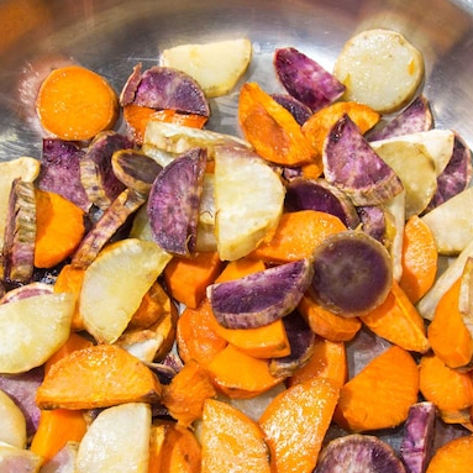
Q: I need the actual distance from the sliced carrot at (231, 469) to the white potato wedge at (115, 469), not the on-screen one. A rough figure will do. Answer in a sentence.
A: A string stretched from the sliced carrot at (231, 469) to the white potato wedge at (115, 469) would measure 4 cm.
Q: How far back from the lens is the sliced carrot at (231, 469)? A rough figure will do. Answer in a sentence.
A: Relative to the camera, the sliced carrot at (231, 469) sits at a depth of 37 cm.
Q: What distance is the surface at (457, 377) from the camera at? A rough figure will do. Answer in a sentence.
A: The distance between the lens and the surface at (457, 377) is 40 cm.
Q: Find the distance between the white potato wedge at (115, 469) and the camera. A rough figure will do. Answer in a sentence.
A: Looking through the camera, the white potato wedge at (115, 469) is about 37 cm away.
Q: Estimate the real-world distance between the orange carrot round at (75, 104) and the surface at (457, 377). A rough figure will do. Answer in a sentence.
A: The real-world distance between the orange carrot round at (75, 104) and the surface at (457, 377) is approximately 19 cm.
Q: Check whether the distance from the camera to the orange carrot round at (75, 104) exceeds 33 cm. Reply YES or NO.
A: YES.
